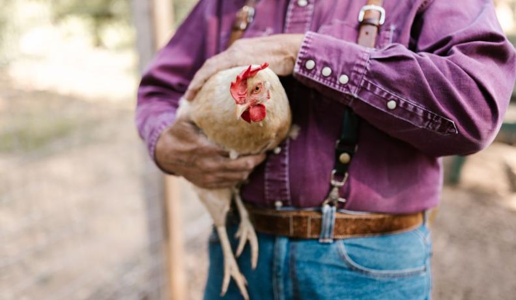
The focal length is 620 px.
Assess if the chicken @ (240, 135) is at a larger distance from the camera than the spot at (200, 25).
no
For this image, determine the depth of the brown leather belt. In cm, please.
roughly 89.8 cm
Compute the depth of the shirt cuff @ (331, 65) in camera coordinates. In cm, please.
roughly 81.6 cm
How far off is the spot at (218, 104) from whoever took this picture, in cm?
roughly 85.6 cm
Can you estimate how far the chicken @ (240, 135) is from the shirt cuff @ (331, 65), in cm?
roughly 15.8 cm
I'd like the distance from the camera to the spot at (383, 111). In cm, please.
roughly 80.5 cm
